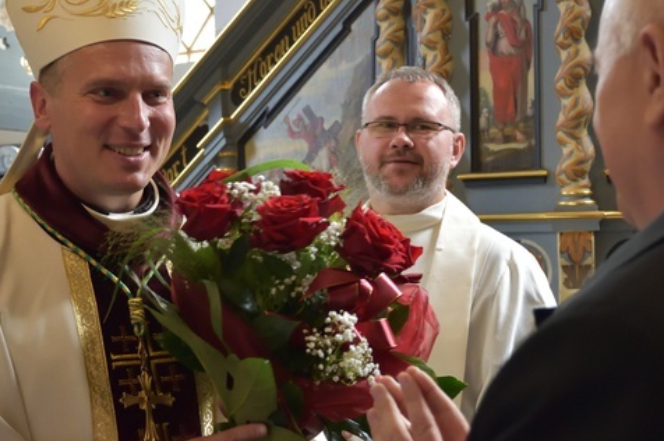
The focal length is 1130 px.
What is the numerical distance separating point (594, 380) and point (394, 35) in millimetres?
5410

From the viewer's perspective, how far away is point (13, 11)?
2.75 m

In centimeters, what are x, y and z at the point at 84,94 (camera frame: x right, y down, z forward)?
(-54, -28, 247)

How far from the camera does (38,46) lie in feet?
8.59

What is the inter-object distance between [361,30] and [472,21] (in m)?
0.88

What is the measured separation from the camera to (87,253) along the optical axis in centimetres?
250

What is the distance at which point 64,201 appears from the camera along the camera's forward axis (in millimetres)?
2520

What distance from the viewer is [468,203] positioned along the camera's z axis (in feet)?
19.8

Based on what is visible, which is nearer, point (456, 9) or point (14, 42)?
point (456, 9)

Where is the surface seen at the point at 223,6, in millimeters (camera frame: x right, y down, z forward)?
(-895, -1773, 9335)

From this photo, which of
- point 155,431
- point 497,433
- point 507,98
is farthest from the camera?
point 507,98

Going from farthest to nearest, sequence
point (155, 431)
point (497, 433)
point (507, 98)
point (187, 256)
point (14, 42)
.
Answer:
point (14, 42)
point (507, 98)
point (155, 431)
point (187, 256)
point (497, 433)

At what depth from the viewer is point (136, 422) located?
2406mm

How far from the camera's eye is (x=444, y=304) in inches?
145

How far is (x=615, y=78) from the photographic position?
4.58 ft

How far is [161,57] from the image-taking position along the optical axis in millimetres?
2602

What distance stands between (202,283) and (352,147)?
477 centimetres

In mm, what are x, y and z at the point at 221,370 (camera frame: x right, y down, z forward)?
(-201, 272, 2051)

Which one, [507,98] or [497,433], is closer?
[497,433]

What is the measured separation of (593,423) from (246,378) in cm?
94

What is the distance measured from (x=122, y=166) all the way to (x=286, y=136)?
4.64 m

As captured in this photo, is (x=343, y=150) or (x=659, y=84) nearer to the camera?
(x=659, y=84)

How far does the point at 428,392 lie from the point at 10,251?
1157mm
